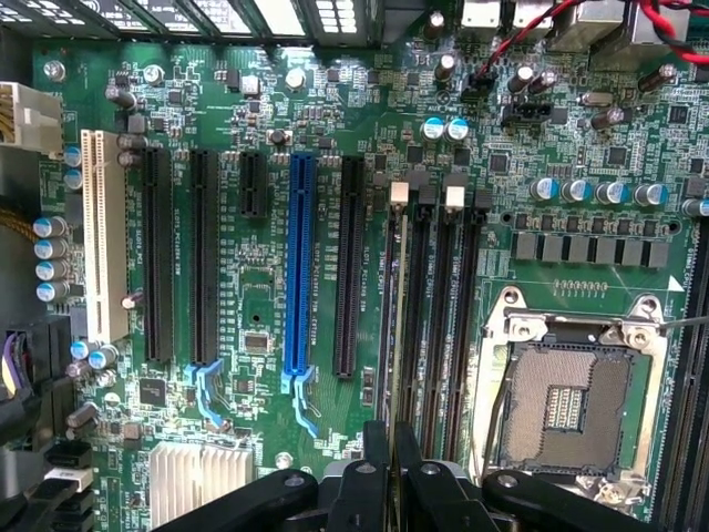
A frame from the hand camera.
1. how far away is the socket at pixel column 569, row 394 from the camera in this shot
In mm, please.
186 millimetres
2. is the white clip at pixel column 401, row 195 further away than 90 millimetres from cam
yes
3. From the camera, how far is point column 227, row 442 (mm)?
199 millimetres
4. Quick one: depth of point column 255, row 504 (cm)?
9 centimetres
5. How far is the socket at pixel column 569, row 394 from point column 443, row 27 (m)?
0.16 metres
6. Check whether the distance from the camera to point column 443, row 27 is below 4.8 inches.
no
